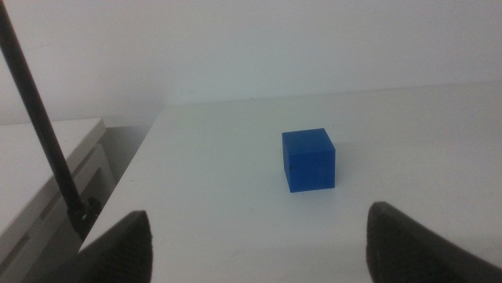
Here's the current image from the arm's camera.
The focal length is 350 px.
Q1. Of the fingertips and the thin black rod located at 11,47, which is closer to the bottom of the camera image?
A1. The fingertips.

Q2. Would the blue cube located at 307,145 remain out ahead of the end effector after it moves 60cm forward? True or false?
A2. False.

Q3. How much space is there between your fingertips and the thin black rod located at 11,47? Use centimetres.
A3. 40.1cm.

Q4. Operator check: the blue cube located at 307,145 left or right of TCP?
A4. Right.

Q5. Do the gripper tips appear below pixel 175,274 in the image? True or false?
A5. False.

